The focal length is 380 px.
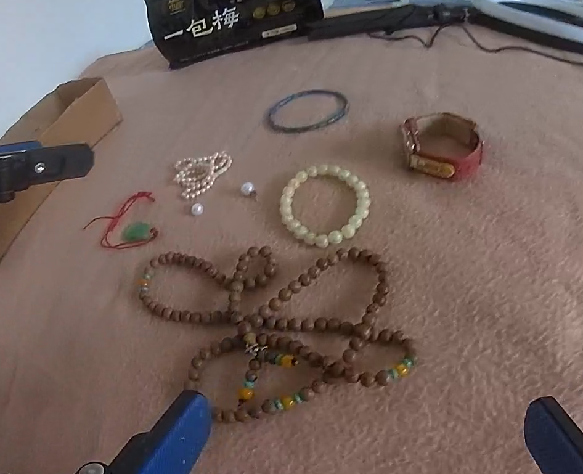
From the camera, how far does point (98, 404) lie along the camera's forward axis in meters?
0.182

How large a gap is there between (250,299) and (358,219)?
76 millimetres

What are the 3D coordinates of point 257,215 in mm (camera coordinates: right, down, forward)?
(-22, -14, 242)

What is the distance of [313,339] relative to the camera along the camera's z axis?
0.582 feet

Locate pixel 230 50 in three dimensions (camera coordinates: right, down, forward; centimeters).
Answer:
(-9.6, -26.2, 48.8)

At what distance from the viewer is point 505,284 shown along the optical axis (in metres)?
0.166

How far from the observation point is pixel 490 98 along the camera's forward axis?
278 millimetres

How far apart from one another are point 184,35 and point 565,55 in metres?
0.492

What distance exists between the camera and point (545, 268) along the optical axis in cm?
16.5

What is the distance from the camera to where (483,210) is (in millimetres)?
200

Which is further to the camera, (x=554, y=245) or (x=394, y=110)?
(x=394, y=110)

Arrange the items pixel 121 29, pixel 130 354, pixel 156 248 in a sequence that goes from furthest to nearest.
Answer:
1. pixel 121 29
2. pixel 156 248
3. pixel 130 354

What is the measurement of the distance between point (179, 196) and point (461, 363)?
226 mm

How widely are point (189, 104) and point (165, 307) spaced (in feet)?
0.877

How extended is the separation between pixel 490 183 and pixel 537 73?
0.200m

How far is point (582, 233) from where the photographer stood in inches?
6.77

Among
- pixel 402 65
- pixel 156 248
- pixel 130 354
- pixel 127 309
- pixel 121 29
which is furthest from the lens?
pixel 121 29

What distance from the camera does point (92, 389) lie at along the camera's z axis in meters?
0.189

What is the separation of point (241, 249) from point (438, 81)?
0.782ft

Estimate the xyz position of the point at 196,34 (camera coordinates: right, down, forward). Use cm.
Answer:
(-14.4, -28.5, 46.9)

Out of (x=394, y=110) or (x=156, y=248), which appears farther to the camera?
(x=394, y=110)

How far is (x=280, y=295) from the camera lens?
188 mm

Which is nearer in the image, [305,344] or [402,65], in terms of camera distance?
[305,344]
